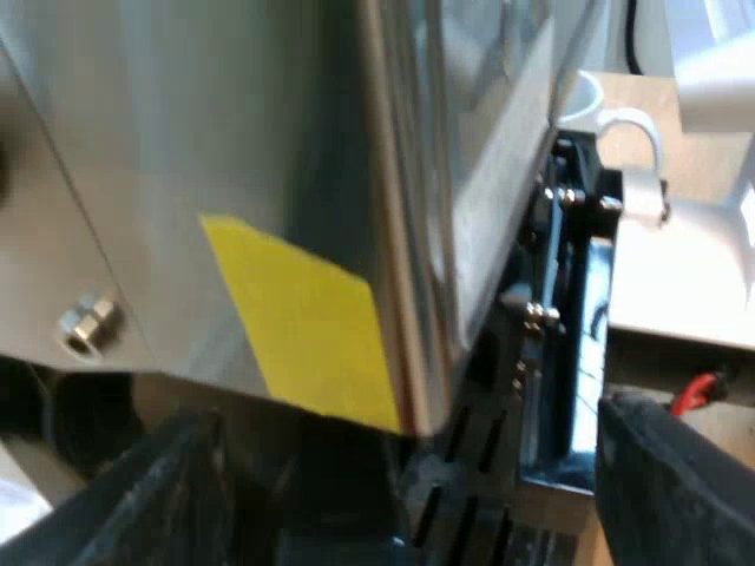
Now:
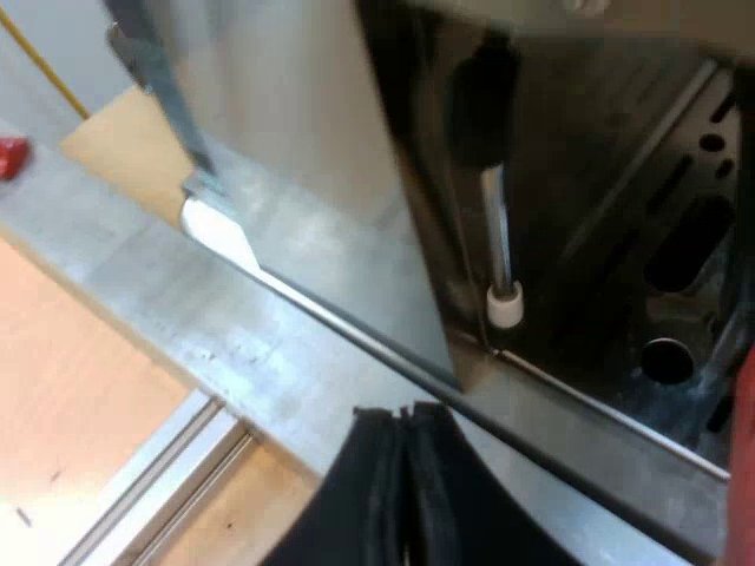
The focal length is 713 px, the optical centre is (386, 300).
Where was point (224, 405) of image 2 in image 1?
out of view
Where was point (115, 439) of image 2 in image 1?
out of view
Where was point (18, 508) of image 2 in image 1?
out of view
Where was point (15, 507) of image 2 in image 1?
out of view
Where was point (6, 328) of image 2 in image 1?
out of view
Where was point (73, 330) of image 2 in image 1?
out of view
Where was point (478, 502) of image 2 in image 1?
on the gripper
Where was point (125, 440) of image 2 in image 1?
out of view
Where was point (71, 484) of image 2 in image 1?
out of view
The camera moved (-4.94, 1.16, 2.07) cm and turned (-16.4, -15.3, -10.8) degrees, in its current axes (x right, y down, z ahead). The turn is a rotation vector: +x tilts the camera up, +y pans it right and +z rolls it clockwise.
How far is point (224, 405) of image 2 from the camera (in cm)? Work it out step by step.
Match in image 1: out of view, so can't triangulate
Depth: about 30.8 cm
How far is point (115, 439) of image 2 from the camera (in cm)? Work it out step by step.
Match in image 1: out of view, so can't triangulate
Depth: about 34.9 cm
